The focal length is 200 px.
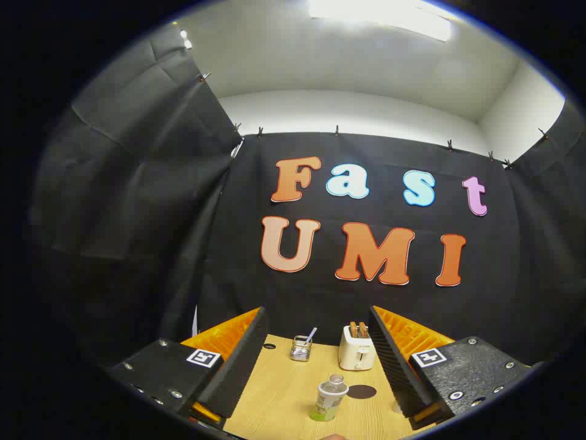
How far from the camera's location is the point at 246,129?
5.535 ft

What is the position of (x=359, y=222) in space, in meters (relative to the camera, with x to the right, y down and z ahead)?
(0.317, 0.010, 0.916)

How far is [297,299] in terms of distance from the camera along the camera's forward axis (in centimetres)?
86.8

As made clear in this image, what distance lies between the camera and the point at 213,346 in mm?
89

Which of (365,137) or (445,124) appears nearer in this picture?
(365,137)

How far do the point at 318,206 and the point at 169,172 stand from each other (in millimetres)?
768

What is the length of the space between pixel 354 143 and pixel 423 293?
1069 mm

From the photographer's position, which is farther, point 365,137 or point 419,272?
point 365,137

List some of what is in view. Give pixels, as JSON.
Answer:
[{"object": "wooden table", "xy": [278, 391]}]

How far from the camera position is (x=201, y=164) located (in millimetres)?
1010

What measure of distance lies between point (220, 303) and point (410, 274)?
3.222 feet

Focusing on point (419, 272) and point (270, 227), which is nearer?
point (419, 272)

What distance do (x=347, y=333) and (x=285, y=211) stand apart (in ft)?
2.397

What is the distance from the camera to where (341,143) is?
3.868 ft

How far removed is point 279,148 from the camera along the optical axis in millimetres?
1284

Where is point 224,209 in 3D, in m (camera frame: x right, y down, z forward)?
(-0.403, -0.074, 1.134)

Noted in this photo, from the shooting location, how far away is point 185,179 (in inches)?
34.83

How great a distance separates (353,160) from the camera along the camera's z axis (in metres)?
1.090
